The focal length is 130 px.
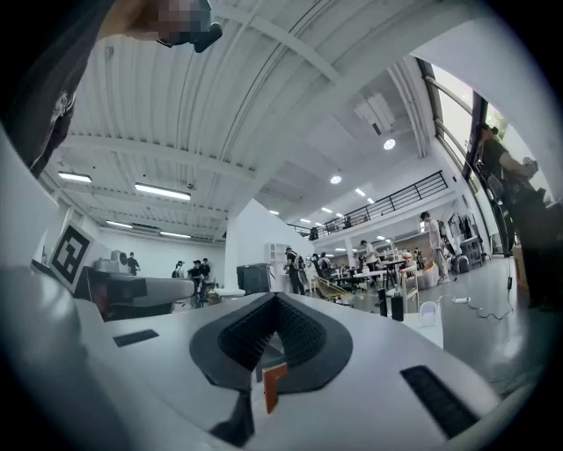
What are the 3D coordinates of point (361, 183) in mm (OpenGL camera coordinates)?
(4038, 2166, -5851)

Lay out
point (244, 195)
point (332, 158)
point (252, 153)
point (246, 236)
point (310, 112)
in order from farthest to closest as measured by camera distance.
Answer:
1. point (332, 158)
2. point (246, 236)
3. point (244, 195)
4. point (252, 153)
5. point (310, 112)

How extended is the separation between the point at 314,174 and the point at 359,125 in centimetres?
309.3

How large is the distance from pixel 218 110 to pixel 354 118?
15.134 ft

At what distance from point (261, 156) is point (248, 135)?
42.3 cm

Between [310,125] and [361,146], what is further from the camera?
[361,146]

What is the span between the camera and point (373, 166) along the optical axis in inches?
205.23

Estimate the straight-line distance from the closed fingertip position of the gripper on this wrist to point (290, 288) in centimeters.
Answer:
462.6

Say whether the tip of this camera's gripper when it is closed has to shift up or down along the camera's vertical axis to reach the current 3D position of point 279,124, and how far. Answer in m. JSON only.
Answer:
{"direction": "up", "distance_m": 1.416}

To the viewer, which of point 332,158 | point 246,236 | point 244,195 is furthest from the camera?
point 332,158

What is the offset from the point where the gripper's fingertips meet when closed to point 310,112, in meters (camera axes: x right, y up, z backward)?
(0.344, 1.328, -1.084)

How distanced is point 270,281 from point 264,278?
22.1cm

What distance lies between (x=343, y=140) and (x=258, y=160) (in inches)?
172.56

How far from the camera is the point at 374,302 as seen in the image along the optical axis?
216.7 centimetres

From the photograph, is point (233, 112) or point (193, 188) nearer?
point (233, 112)

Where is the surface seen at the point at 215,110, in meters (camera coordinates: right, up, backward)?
(-0.786, 1.423, -1.222)

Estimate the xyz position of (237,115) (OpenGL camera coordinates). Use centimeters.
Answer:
(-53.3, 139.5, -134.2)

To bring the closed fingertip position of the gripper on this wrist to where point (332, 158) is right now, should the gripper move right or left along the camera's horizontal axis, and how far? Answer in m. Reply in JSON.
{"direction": "right", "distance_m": 2.388}

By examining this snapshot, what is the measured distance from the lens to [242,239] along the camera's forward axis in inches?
157.85

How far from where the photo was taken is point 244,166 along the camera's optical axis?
7.203 ft

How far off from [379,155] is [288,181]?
4667mm

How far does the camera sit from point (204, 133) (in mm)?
1484

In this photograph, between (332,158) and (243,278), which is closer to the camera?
(243,278)

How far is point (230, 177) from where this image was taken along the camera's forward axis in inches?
95.33

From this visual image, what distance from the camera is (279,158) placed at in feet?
5.805

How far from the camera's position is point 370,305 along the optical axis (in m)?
2.069

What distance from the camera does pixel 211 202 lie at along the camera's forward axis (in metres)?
3.137
